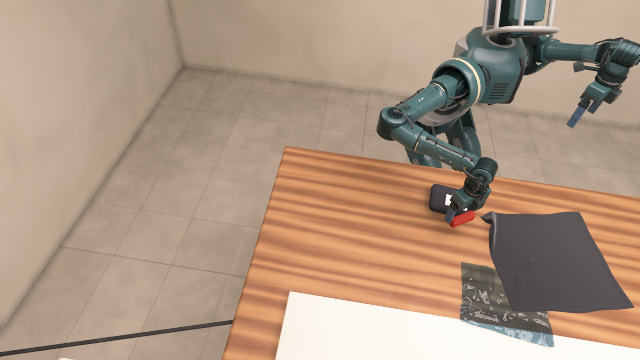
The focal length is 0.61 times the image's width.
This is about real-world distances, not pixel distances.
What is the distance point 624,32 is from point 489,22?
1.814m

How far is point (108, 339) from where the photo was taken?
1.074m

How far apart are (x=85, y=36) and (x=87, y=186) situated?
79.7 cm

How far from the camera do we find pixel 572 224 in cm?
138.5

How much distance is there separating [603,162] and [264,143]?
7.591 feet

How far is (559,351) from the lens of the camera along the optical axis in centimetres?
108.0

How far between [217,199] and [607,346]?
6.151ft

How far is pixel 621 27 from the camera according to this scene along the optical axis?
2455 millimetres

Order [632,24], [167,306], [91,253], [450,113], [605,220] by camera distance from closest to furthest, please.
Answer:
[605,220] → [450,113] → [167,306] → [91,253] → [632,24]

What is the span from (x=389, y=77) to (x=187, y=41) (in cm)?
154.8

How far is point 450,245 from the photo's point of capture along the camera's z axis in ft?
4.260

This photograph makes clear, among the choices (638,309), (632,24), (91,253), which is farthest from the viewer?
(632,24)

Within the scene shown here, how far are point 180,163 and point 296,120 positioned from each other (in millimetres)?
843

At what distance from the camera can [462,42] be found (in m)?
1.393

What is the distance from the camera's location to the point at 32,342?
1726mm

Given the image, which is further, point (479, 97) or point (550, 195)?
point (550, 195)

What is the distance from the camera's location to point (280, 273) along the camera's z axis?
1196mm

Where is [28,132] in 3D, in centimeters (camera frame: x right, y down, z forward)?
(-128.4, -20.9, 173.8)

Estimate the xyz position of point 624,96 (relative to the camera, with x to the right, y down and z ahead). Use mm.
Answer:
(2156, -591, 2795)

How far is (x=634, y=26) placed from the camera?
244.0 cm

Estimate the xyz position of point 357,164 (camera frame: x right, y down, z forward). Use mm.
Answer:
(144, -60, 1517)

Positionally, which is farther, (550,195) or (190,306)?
(190,306)
